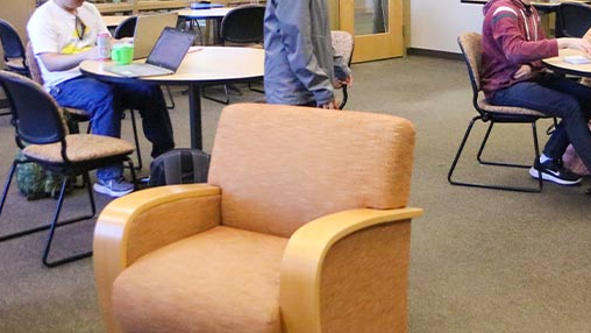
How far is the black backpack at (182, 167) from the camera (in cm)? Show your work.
Endpoints: (149, 168), (209, 164)
True size ≈ 28.0 cm
Size in the image = √((209 − 149)² + (168 − 164)²) = 60 px
Focal length ≈ 960 px
Depth = focal length × true size ÷ size in the image = 960 × 28.0 ÷ 60 = 448.0 cm
